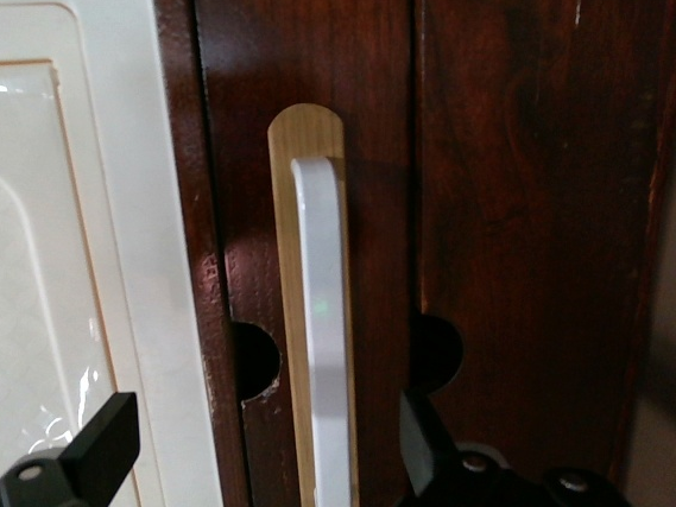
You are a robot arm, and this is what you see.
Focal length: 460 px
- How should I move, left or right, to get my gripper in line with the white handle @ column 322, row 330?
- Pretty sure it's right.
